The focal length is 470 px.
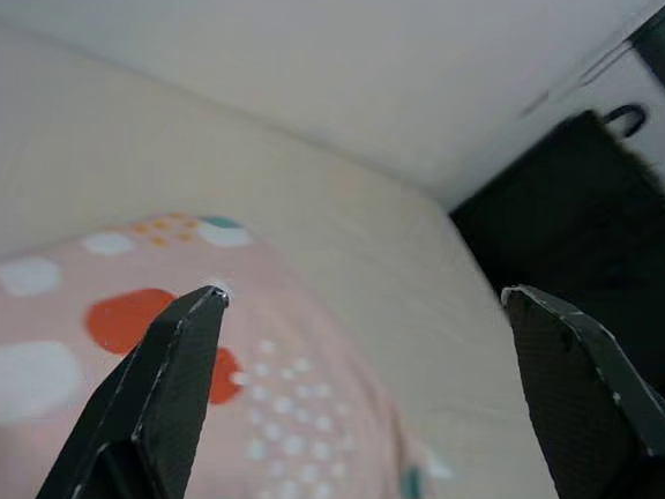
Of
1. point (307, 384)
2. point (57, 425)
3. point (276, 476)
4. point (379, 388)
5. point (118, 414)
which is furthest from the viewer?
point (379, 388)

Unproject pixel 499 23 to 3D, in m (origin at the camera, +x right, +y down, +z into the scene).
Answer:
(0.305, -0.412, 0.839)

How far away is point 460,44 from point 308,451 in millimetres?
770

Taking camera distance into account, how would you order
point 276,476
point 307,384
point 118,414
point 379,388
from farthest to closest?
1. point 379,388
2. point 307,384
3. point 276,476
4. point 118,414

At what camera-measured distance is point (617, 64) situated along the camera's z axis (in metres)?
1.040

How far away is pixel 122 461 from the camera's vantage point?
6.7cm

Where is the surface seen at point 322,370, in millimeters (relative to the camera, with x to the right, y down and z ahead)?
(-8, 105, 400)

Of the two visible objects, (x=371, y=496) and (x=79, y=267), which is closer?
(x=79, y=267)

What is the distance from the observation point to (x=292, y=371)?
1.228 ft

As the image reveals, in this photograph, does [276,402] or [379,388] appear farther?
[379,388]

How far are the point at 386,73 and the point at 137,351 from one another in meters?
0.842

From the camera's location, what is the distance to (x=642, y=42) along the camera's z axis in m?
0.997

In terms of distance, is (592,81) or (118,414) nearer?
(118,414)

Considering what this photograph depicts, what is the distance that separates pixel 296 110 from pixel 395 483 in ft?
2.105

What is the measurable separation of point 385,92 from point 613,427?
87.2 centimetres

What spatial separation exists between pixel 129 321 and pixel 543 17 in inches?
35.67

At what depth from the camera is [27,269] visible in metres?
0.304

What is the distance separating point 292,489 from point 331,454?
0.049m

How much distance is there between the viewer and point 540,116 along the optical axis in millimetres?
1105

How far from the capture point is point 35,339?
267 mm

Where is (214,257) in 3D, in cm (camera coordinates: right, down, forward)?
(-10.4, 0.7, 40.9)

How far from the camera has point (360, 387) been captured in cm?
42.3

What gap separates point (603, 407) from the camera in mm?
72
